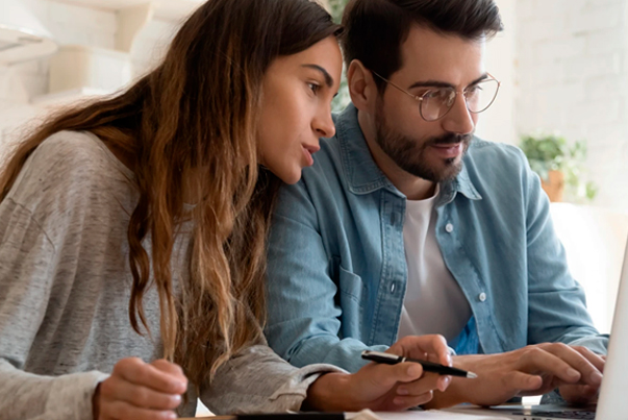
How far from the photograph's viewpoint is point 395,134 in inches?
66.0

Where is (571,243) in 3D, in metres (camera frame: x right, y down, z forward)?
(0.79, 0.10, 2.72)

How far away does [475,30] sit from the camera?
5.46 feet

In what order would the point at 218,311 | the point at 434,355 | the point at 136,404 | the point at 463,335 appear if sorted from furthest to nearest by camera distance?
the point at 463,335 → the point at 218,311 → the point at 434,355 → the point at 136,404

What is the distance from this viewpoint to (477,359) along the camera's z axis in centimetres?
126

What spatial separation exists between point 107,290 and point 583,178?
297 centimetres

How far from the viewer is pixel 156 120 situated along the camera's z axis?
4.29 ft

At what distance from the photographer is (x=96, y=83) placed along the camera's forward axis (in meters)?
3.01

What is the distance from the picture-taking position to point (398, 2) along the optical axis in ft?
5.66

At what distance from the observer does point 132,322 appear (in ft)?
3.87

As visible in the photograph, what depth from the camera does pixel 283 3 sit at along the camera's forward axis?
139 centimetres

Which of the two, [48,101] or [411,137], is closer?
[411,137]

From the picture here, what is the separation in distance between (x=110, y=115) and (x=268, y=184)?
1.03 ft

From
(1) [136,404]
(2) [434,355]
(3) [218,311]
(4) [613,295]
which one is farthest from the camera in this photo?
(4) [613,295]

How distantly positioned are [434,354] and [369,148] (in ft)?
2.34

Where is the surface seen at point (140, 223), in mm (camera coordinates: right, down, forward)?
(-231, 18, 1192)

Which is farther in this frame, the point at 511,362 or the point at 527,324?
the point at 527,324

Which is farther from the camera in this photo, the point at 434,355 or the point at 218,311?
the point at 218,311

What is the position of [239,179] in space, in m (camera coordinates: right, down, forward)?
(-0.11, -0.04, 1.32)

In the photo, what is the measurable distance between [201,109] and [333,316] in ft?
1.31

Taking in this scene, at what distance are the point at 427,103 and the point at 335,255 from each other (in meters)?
0.35

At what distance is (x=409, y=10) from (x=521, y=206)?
43 centimetres

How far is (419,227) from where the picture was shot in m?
1.67
